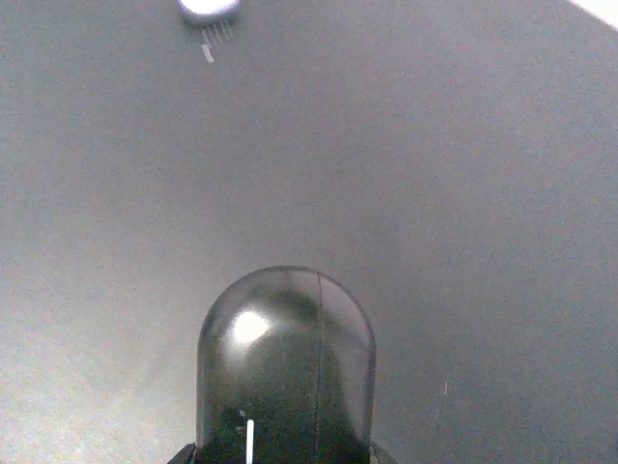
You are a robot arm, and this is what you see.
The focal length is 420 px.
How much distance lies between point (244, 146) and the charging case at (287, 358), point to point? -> 0.297 m
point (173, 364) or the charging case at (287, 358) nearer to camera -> The charging case at (287, 358)
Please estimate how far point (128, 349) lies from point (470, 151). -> 0.332 m
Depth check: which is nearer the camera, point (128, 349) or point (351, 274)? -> Point (128, 349)
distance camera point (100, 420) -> 0.253 m
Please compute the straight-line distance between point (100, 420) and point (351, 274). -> 0.199 m
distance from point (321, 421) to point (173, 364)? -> 0.216 m
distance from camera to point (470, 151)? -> 0.394 m
